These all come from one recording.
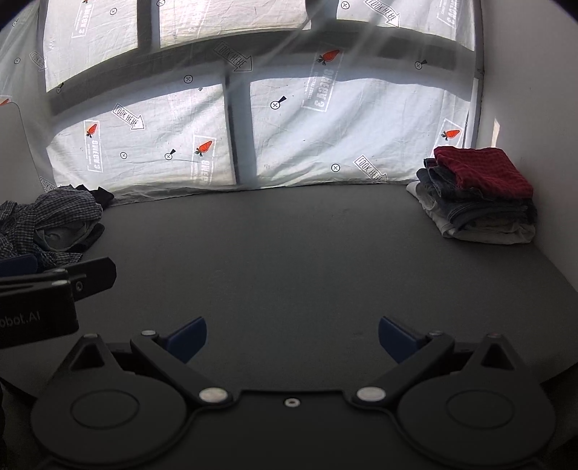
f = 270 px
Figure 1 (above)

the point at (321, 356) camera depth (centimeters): 36.8
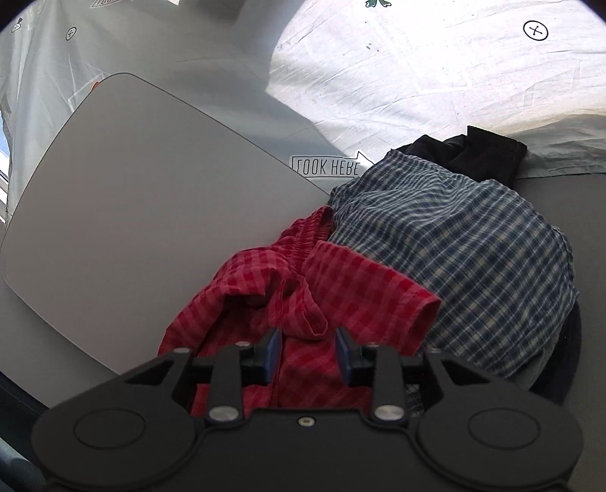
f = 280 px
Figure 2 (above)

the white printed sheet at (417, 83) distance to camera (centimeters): 33.6
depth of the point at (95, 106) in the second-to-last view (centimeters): 65.3
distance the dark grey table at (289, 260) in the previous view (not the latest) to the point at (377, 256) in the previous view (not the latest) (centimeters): 18.7
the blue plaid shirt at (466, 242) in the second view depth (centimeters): 16.5
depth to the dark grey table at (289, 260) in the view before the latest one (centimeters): 55.7
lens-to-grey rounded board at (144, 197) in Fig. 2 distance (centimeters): 34.1
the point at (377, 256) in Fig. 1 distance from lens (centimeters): 55.5
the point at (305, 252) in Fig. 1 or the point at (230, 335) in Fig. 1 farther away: point at (305, 252) in Fig. 1
